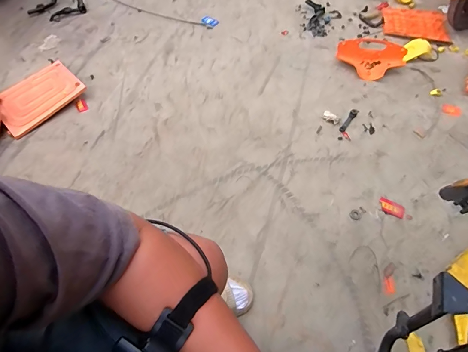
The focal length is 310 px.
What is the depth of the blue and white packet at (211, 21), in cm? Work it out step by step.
Endpoints: (201, 18), (216, 25)
Real size ≈ 8.6 cm
Apparent size = √((216 - 201)² + (25 - 18)²) = 17 px
Depth = focal length · real size / apparent size = 310 · 8.6 / 17 = 156.8 cm
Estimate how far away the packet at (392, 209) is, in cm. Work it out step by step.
Endpoints: (379, 201), (404, 213)
Real size ≈ 9.3 cm
Apparent size = √((404 - 379)² + (213 - 201)²) = 28 px
Depth = focal length · real size / apparent size = 310 · 9.3 / 28 = 103.0 cm
